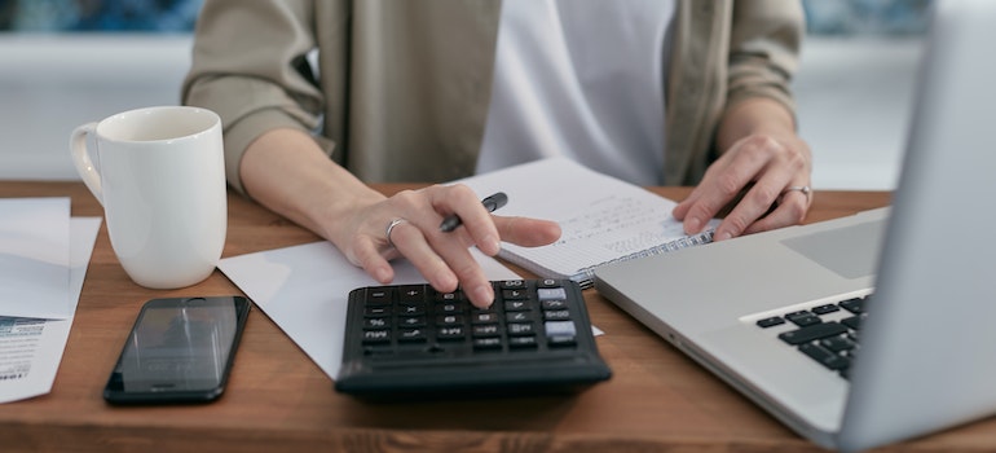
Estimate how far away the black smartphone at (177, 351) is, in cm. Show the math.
Edge pixels: (104, 399), (247, 299)
True span across the view ≈ 11.1 cm
Apparent span = sqrt((247 - 104)^2 + (399 - 299)^2) = 174 px
Focal length ≈ 1000 px
Depth = focal length * true span / apparent span = 1000 * 11.1 / 174 = 63.8 cm
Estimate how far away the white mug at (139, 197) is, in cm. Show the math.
Edge pixels: (148, 107), (148, 288)
True span across the view ≈ 13.1 cm
Apparent span = 288 - 107 = 181 px
Depth = focal length * true span / apparent span = 1000 * 13.1 / 181 = 72.4 cm
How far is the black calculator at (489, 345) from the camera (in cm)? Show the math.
Edge pixels: (334, 382), (611, 371)
True span across the view ≈ 16.6 cm
Apparent span = sqrt((611 - 334)^2 + (382 - 371)^2) = 277 px
Depth = focal length * true span / apparent span = 1000 * 16.6 / 277 = 59.9 cm
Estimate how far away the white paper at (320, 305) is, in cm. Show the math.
Edge pixels: (269, 318), (519, 276)
True span across the view ≈ 19.0 cm
Apparent span = sqrt((519 - 269)^2 + (318 - 276)^2) = 254 px
Depth = focal length * true span / apparent span = 1000 * 19.0 / 254 = 74.8 cm
